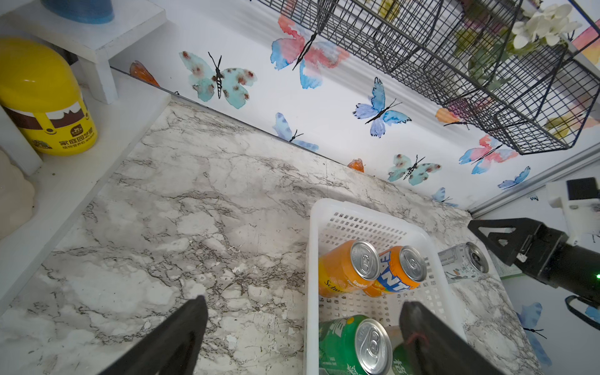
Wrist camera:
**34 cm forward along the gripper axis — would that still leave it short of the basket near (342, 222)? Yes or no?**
No.

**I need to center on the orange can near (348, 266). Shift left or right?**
Right.

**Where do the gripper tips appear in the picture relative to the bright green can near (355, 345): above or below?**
Above.

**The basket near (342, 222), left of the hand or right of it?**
Right.

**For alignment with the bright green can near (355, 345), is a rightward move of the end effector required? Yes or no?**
Yes.

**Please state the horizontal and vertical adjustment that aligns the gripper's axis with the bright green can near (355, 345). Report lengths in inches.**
Right: 2.2 in, down: 6.2 in.

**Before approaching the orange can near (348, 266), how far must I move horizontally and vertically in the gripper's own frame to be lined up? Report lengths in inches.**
Right: 2.4 in, down: 4.9 in.

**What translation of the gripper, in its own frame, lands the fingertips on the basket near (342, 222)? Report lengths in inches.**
Right: 2.8 in, down: 4.9 in, forward: 9.6 in.

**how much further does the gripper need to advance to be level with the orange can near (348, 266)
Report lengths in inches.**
Around 5.8 in.

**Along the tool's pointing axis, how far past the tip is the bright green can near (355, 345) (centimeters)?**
Around 7.2 cm.

